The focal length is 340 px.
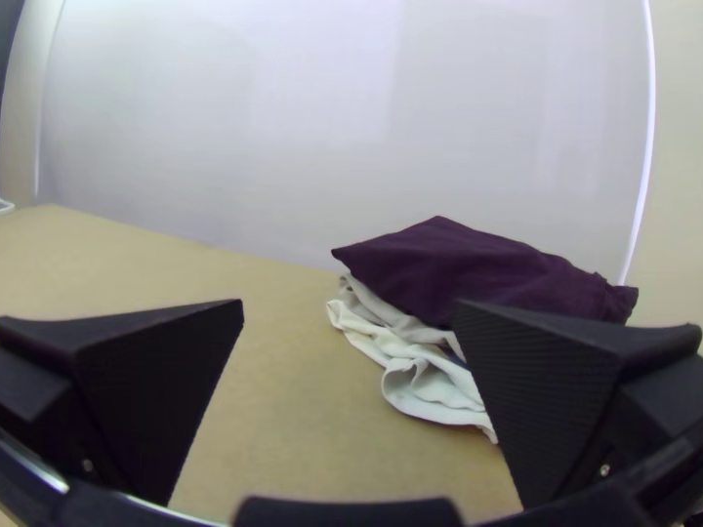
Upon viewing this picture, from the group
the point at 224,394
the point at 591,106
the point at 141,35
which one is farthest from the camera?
the point at 141,35

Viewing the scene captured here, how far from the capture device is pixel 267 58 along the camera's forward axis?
596 millimetres

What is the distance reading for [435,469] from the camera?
21.2 cm

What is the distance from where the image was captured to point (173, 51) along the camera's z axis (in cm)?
61.5

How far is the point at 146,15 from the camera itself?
59.0 cm

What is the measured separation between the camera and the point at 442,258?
1.068 ft

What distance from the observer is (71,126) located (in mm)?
724

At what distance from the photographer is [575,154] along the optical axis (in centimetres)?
56.2

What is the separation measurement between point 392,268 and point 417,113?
1.294ft

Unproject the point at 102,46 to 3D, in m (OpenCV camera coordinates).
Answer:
(-0.761, -0.622, 0.633)

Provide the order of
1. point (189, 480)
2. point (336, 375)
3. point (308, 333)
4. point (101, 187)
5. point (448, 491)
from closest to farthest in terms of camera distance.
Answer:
point (189, 480) < point (448, 491) < point (336, 375) < point (308, 333) < point (101, 187)

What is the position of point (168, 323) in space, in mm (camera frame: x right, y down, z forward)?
(-41, 14, 67)

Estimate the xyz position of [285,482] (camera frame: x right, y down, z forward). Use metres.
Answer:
(-0.043, 0.150, 0.188)

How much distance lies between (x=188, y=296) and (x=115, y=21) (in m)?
0.907

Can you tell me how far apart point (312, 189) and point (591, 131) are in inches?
24.36

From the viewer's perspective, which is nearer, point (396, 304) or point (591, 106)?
point (396, 304)

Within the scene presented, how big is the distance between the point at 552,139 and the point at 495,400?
2.204 ft

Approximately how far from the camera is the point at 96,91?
0.678 m

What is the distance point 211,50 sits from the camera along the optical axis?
0.604m

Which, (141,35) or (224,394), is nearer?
(224,394)

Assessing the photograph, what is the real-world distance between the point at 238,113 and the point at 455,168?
1.545 ft

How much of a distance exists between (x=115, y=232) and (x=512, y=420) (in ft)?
2.367

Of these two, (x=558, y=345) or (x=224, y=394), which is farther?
(x=224, y=394)
